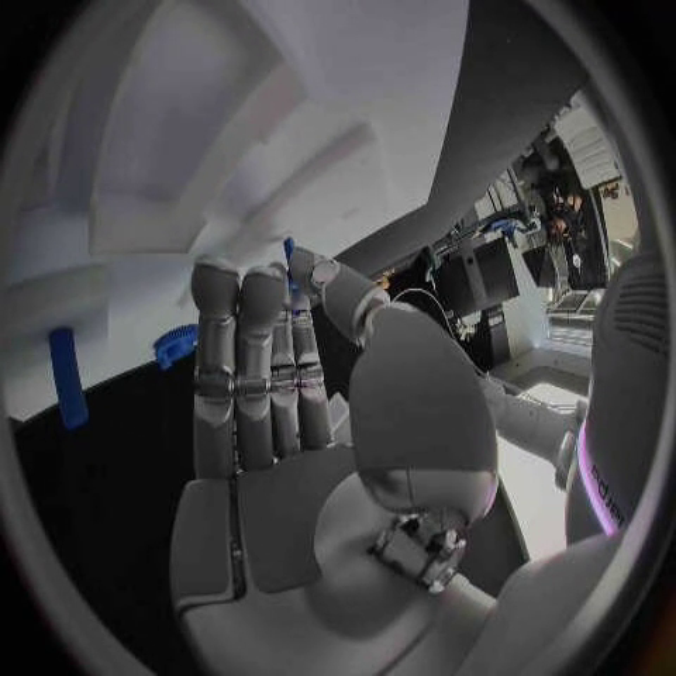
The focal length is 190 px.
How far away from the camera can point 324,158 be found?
76 millimetres

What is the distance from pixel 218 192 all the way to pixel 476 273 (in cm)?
118.3

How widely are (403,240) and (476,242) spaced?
2.959 ft

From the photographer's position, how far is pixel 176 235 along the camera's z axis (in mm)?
69

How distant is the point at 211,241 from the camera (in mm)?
91

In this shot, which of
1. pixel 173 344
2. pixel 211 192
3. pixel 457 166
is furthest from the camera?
pixel 173 344

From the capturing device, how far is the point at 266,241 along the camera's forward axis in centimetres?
12.3

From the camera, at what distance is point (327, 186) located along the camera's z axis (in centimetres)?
9.8

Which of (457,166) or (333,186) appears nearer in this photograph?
(333,186)

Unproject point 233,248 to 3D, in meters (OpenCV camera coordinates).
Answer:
(-0.065, -0.047, 0.109)

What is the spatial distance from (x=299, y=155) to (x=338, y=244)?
13.8 centimetres

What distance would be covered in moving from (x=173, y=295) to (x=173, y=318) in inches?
1.94

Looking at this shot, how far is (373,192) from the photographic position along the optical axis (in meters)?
0.126

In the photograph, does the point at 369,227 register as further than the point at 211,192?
Yes

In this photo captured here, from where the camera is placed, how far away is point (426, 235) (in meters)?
0.380

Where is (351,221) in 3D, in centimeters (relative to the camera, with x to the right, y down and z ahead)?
(1.7, -8.4, 15.9)

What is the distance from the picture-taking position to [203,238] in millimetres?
84
